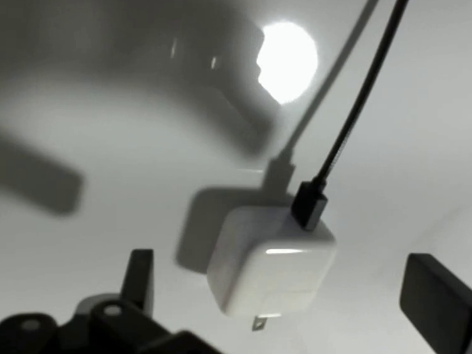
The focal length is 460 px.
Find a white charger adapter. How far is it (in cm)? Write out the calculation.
Location: (273, 257)
Opposite edges: (246, 317), (290, 212)
Size in the image = sqrt((290 - 246)^2 + (317 - 212)^2) = 114 px
True size ≈ 5.1 cm
Distance from the camera = focal length * true size / size in the image = 460 * 5.1 / 114 = 20.6 cm
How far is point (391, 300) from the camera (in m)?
0.291
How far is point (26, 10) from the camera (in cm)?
13.3
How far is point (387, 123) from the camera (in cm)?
20.0
